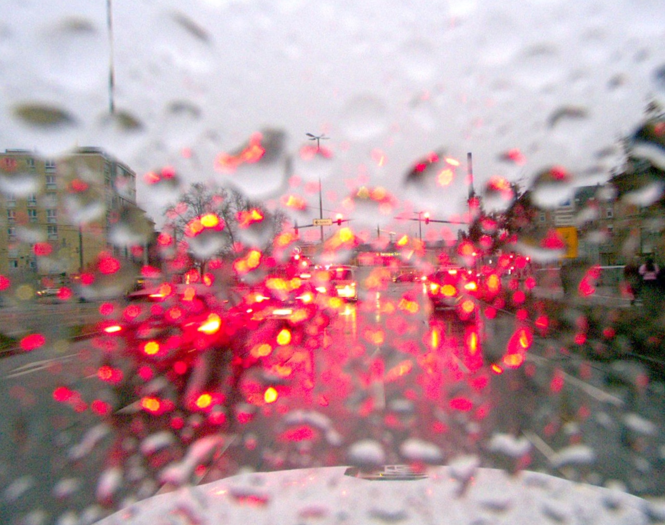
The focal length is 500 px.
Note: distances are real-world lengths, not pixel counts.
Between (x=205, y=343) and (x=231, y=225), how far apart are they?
32722 mm

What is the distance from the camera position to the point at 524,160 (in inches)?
551

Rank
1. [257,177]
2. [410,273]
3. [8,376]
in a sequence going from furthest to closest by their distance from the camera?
[257,177] > [410,273] > [8,376]

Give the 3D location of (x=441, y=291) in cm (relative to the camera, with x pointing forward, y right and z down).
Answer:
(1912, 430, 112)

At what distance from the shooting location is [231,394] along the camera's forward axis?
276 inches

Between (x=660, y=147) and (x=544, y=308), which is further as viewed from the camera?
(x=544, y=308)

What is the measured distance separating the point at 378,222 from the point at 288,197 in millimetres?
7266

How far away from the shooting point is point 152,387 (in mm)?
6962

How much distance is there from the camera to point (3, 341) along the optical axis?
13.8 metres

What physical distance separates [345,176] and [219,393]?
33400mm

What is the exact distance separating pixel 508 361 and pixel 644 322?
4.96m

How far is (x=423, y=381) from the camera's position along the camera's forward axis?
7.00 metres

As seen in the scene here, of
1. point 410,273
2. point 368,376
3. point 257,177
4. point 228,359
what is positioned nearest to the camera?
point 228,359

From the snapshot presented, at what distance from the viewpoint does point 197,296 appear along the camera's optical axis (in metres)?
7.35

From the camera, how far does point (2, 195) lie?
85.7 metres

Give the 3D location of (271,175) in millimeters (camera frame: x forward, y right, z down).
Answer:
(39092, -4434, -6551)

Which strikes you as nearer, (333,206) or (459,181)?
(459,181)

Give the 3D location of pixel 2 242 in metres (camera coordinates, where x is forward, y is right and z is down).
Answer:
(85.42, -51.75, -3.13)

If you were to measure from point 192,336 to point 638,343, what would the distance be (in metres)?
7.88

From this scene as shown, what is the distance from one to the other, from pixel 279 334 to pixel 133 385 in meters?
7.80

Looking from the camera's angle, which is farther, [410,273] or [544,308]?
[410,273]

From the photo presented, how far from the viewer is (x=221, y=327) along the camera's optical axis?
7400mm

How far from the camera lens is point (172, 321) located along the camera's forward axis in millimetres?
7140
